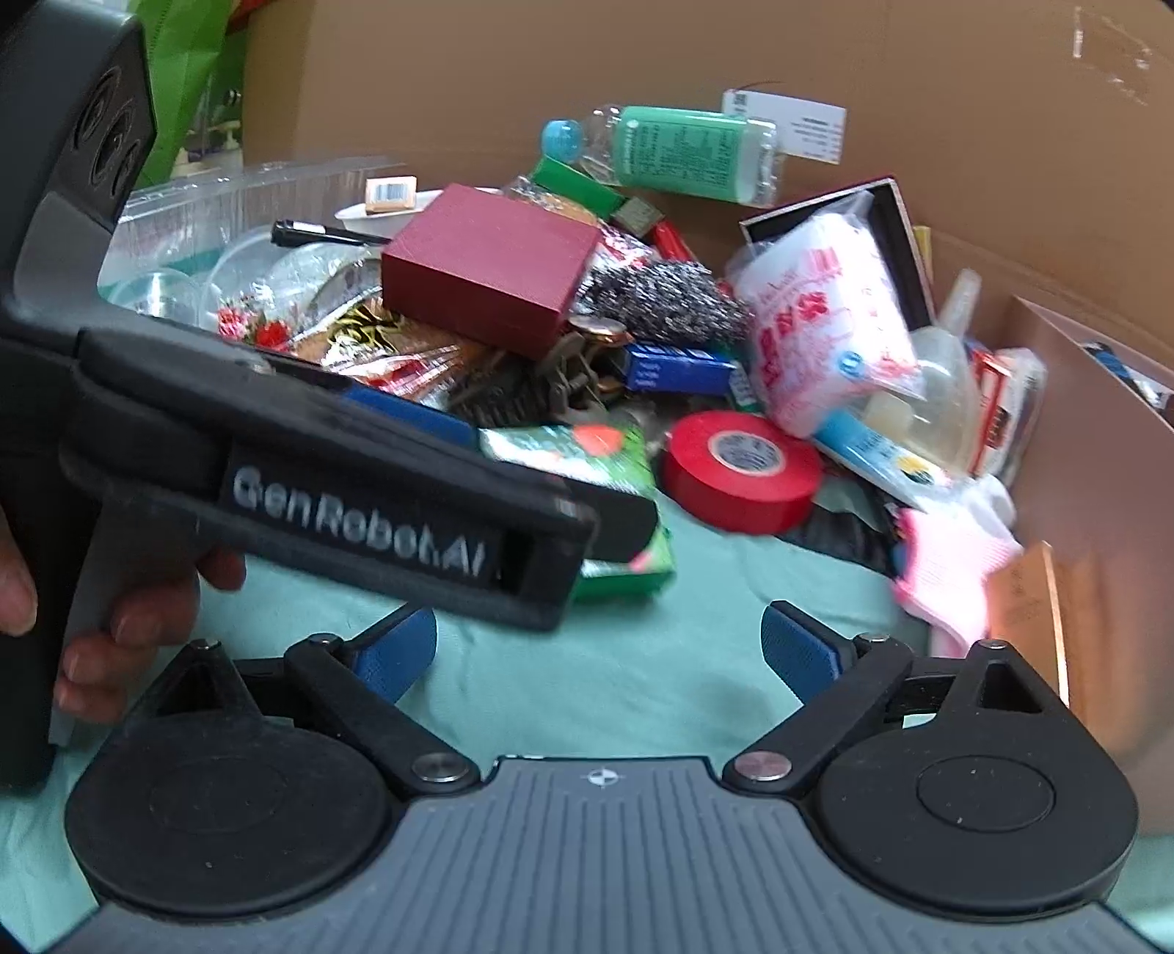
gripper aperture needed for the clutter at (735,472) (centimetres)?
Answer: 6.9 centimetres
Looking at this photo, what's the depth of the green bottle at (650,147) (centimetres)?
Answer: 28.0 centimetres
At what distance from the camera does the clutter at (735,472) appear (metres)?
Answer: 0.237 metres
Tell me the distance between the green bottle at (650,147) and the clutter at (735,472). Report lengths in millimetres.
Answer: 198 millimetres
